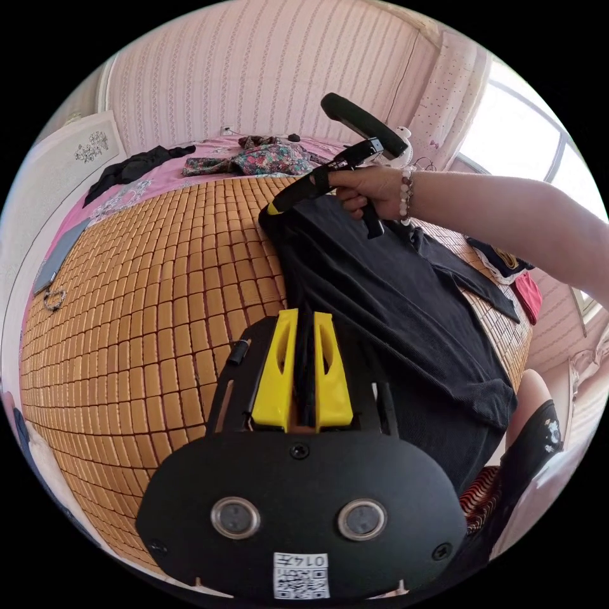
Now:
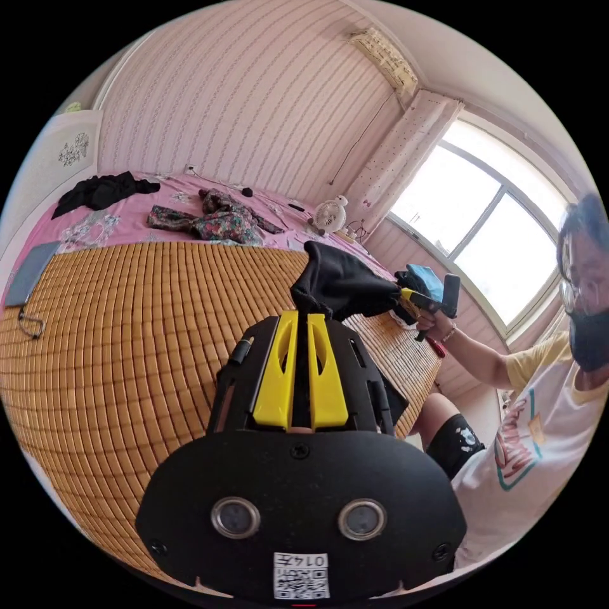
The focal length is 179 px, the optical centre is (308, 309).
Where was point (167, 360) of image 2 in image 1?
[188, 305]
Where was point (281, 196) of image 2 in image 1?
[333, 140]
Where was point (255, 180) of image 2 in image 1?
[300, 128]
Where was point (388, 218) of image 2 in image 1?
[458, 158]
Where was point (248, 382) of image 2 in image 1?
on the gripper
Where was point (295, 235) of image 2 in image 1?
hidden
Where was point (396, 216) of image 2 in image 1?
[466, 157]
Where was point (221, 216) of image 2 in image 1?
[265, 148]
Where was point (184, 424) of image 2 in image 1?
[198, 402]
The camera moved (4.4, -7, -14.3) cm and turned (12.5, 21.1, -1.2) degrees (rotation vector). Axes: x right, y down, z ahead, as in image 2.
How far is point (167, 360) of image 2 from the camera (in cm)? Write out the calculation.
In image 1: (188, 305)
Lens distortion: too large to triangulate
Depth ~ 28.0 cm
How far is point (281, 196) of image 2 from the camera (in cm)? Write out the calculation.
In image 1: (333, 140)
Lens distortion: too large to triangulate
Depth ~ 165.8 cm
